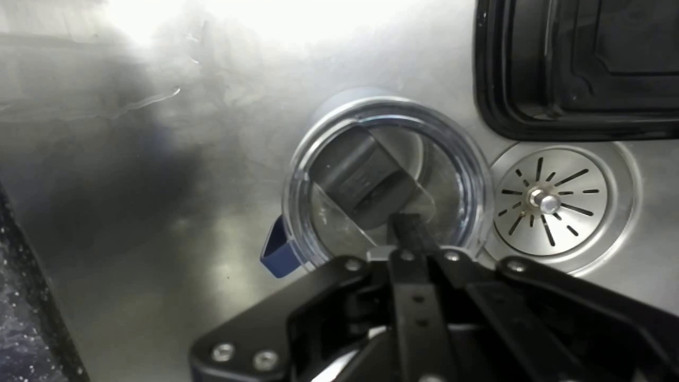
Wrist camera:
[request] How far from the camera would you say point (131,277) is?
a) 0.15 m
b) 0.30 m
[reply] b
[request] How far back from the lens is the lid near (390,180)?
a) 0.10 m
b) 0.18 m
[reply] b
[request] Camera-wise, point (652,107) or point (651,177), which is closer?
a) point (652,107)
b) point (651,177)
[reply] a
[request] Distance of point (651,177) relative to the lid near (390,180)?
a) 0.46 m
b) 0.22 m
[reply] b
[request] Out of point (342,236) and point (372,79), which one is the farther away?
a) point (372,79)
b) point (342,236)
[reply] a
